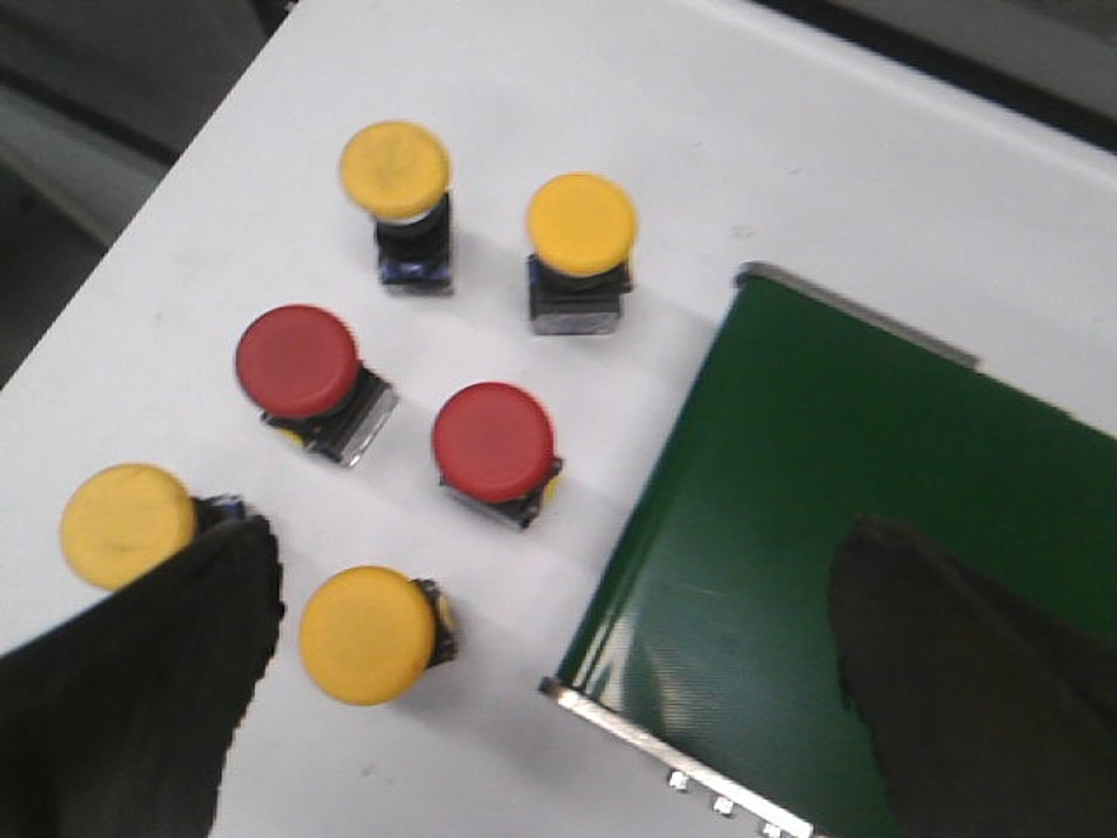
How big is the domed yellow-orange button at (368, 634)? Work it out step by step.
True span ≈ 3.8 cm
Edge pixels: (368, 566), (368, 704)
Span in the image = 704 - 566 = 138 px
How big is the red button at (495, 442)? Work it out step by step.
True span ≈ 3.6 cm
Edge pixels: (433, 442), (552, 442)
Span in the image = 552 - 433 = 119 px
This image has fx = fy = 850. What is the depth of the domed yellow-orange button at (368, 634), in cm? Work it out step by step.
Distance = focal length · true span / span in the image = 850 · 3.8 / 138 = 23.4 cm
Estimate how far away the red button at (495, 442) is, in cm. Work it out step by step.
Distance = focal length · true span / span in the image = 850 · 3.6 / 119 = 25.7 cm
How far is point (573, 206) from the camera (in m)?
0.29
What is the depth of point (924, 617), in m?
0.09
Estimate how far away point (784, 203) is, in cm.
37.6
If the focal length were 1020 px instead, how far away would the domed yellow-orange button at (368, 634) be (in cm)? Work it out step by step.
Distance = focal length · true span / span in the image = 1020 · 3.8 / 138 = 28.1 cm
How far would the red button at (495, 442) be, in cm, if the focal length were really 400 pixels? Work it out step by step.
Distance = focal length · true span / span in the image = 400 · 3.6 / 119 = 12.1 cm
